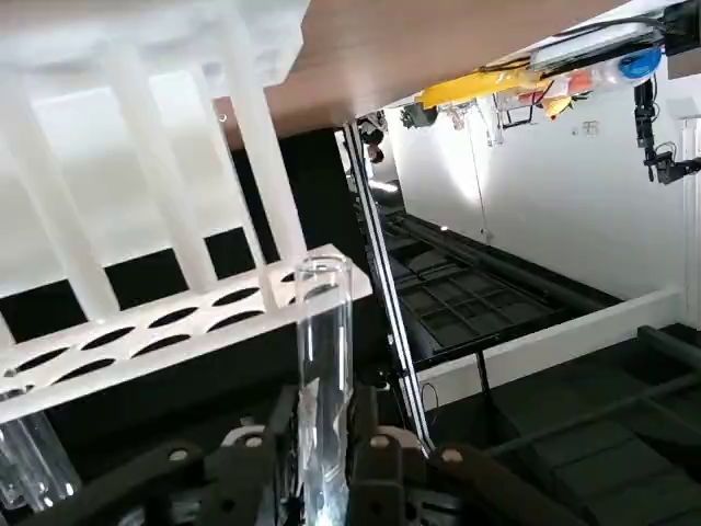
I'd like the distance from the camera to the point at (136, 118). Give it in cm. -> Maybe 11.4 centimeters.
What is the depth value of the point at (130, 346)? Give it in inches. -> I'd estimate 6.3 inches.
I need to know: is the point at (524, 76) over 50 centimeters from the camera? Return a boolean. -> true
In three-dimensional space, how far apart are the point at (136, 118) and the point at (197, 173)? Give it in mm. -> Approximately 43 millimeters.
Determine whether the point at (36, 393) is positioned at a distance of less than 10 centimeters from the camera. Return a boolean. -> false
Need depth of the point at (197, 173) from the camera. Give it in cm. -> Somewhere near 15.6 centimeters.
